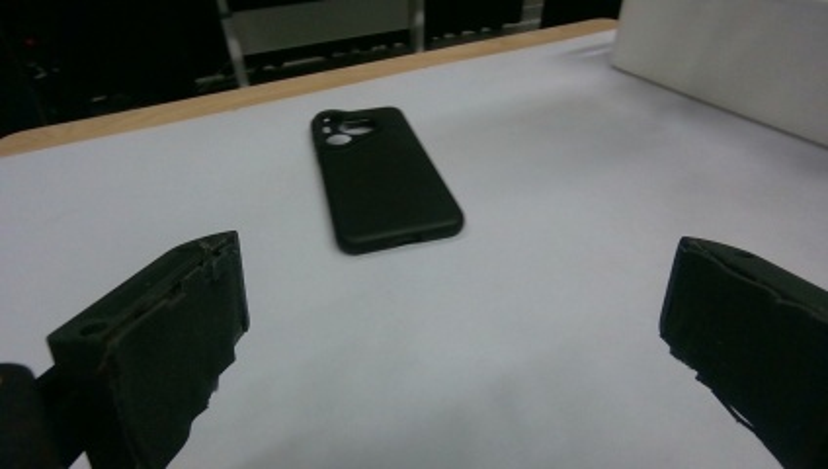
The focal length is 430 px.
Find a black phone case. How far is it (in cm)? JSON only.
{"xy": [395, 210], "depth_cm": 25.6}
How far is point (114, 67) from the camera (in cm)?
154.0
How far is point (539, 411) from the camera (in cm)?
17.3
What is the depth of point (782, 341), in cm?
6.5
